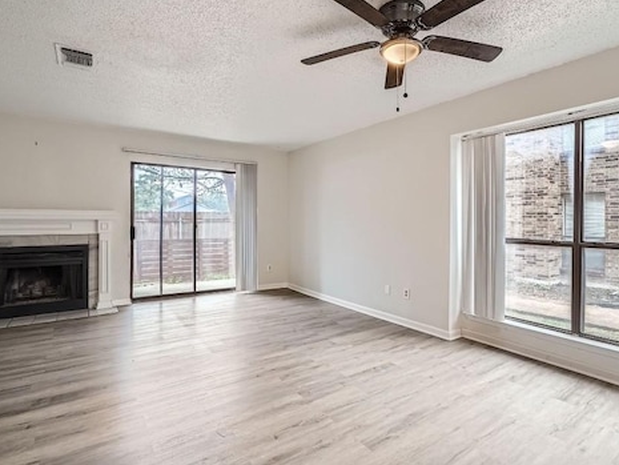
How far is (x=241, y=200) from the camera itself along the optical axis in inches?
254

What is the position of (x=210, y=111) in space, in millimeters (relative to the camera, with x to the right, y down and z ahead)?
(-1149, -1443, 4285)

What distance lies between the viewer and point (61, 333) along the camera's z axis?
428 centimetres

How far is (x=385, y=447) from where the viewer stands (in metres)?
2.10

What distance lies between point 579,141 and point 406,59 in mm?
2038

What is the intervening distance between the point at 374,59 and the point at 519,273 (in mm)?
2529

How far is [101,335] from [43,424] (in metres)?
1.86

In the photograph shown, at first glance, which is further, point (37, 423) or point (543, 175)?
point (543, 175)

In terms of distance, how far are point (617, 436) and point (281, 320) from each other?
340cm

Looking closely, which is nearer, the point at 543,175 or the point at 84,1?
the point at 84,1

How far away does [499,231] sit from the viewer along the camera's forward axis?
3.51 meters

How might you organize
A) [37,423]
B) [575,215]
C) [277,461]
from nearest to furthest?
[277,461] < [37,423] < [575,215]

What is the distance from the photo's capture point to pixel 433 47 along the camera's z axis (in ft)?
6.93

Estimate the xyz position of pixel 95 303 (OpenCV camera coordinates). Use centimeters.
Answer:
(-298, 98, 531)

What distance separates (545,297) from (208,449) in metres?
3.14

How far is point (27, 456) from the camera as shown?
2130mm

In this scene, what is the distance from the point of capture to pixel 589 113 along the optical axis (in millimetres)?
2869

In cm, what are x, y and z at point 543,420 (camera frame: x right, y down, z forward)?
(154, 122, 230)

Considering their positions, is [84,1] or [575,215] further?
[575,215]

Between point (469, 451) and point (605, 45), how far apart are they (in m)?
3.00

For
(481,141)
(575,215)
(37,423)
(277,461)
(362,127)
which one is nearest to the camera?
(277,461)

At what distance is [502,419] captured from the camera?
2.33 meters

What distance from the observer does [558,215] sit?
10.5 feet
